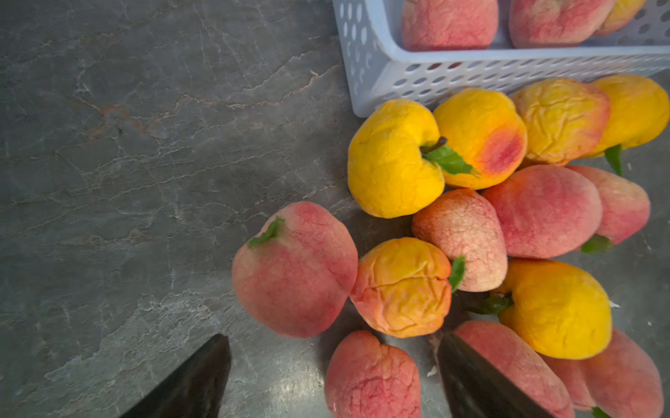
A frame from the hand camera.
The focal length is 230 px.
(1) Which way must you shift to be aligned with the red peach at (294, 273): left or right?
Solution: Left for the red peach at (294, 273).
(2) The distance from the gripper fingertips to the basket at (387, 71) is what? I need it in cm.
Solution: About 13.6 cm from the basket at (387, 71).
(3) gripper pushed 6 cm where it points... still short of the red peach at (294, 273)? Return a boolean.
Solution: False
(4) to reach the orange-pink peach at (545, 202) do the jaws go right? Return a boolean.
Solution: True
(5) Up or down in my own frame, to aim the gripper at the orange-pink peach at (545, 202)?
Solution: Shift up.
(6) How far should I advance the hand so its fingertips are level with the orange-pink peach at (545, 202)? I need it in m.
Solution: Roughly 0.082 m.
